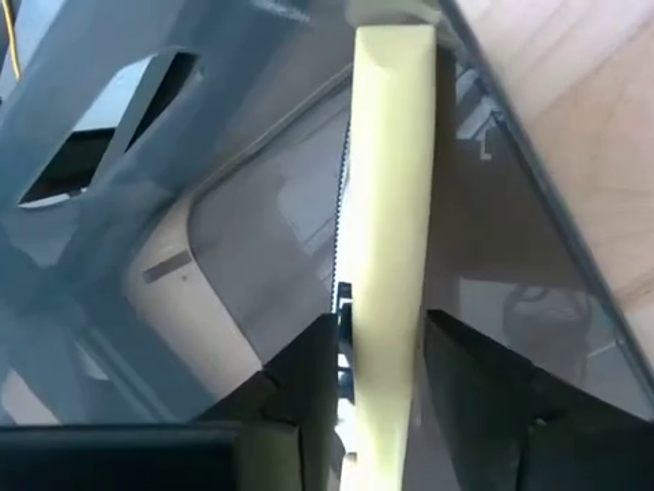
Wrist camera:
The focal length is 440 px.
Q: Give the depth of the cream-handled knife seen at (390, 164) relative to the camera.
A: approx. 0.095 m
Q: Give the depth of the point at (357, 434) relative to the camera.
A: approx. 0.103 m
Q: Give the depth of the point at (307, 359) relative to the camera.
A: approx. 0.079 m
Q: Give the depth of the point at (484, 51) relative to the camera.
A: approx. 0.103 m
